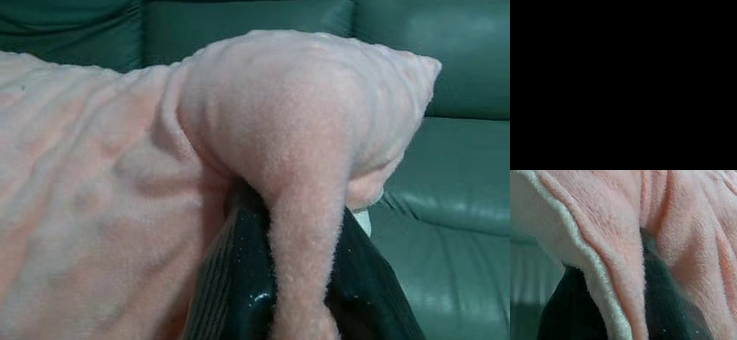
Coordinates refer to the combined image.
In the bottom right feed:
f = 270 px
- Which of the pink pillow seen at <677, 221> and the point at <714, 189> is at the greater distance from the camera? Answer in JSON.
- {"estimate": "point at <714, 189>"}
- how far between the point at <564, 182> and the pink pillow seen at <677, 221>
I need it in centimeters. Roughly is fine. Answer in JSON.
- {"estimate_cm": 5}
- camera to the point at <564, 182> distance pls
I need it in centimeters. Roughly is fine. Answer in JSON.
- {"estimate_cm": 7}
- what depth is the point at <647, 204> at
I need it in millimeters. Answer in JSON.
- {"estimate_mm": 100}
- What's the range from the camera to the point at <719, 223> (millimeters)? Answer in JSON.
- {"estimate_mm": 122}
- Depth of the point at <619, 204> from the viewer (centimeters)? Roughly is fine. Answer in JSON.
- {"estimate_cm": 7}
